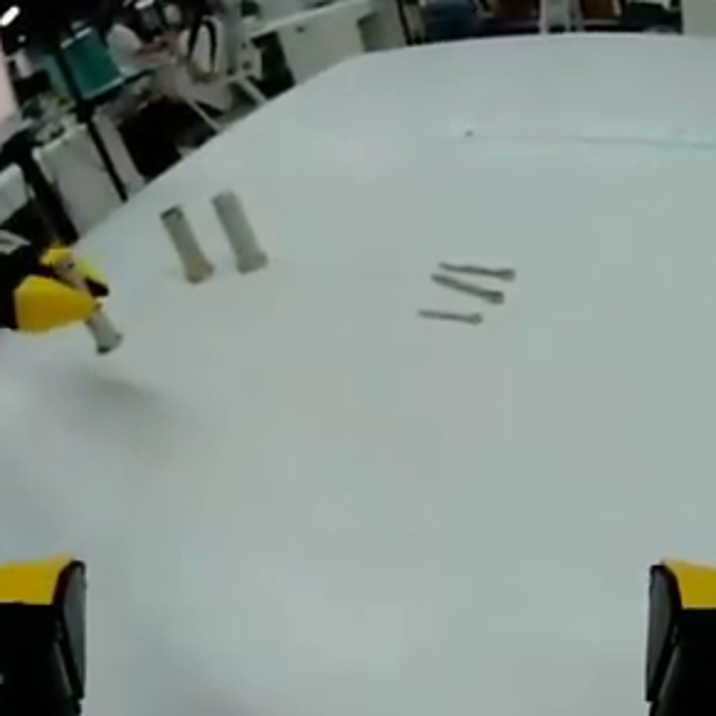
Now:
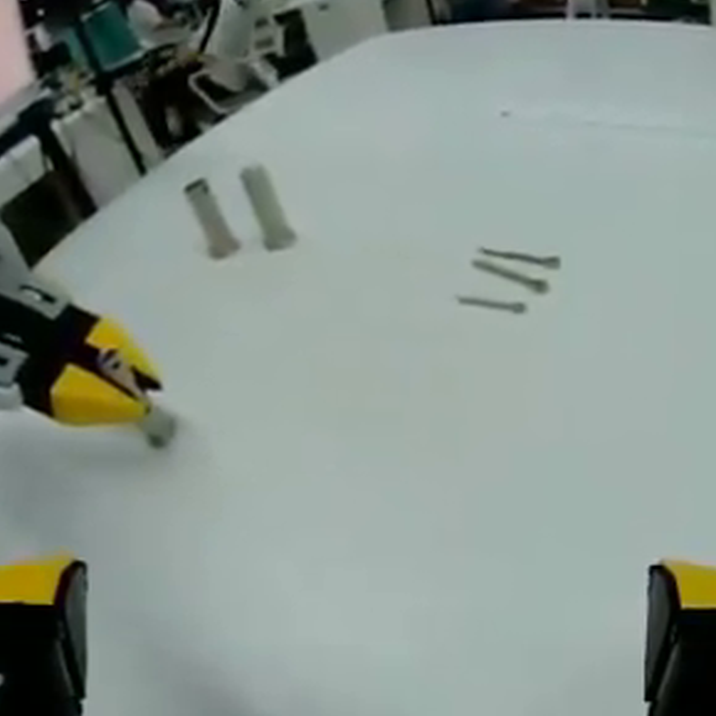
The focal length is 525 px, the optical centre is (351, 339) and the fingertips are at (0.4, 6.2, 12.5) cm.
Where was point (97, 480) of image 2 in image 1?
[87, 490]
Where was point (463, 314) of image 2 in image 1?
[431, 327]
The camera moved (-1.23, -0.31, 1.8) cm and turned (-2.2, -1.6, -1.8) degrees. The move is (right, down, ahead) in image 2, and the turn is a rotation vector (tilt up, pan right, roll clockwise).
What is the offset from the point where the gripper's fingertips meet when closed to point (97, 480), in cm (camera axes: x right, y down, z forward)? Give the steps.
In image 1: (87, 490)
Lens distortion: too large to triangulate
Depth ≈ 26.4 cm
Right of the camera ≈ -14.4 cm
Down from the camera ≈ 7.9 cm
Offset = (right, down, depth) − fingertips = (-14.4, 7.9, 26.4) − (0.4, 6.2, 12.5) = (-14.8, 1.7, 13.9) cm
Between the fingers? no
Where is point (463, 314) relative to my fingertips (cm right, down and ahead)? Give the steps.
In image 1: (431, 327)
Lens distortion: too large to triangulate
Depth ≈ 28.3 cm
Right of the camera = (x − centre x) × depth / focal length = (463 − 351) × 28.3 / 525 = 6.0 cm
Down from the camera = (y − centre y) × depth / focal length = (314 − 339) × 28.3 / 525 = -1.3 cm
Offset = (right, down, depth) − fingertips = (6.0, -1.3, 28.3) − (0.4, 6.2, 12.5) = (5.6, -7.5, 15.8) cm
Between the fingers? no
